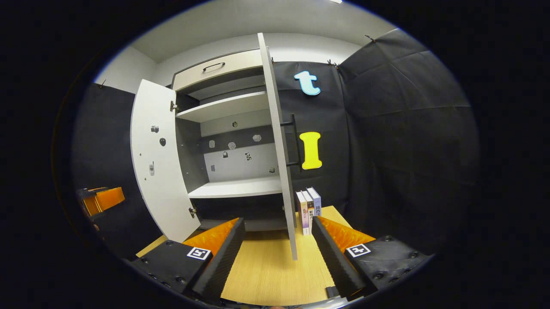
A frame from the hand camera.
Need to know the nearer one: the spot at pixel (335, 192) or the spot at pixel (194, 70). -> The spot at pixel (194, 70)
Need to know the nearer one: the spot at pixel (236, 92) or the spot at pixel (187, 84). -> The spot at pixel (187, 84)
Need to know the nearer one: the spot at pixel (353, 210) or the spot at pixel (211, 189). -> The spot at pixel (211, 189)
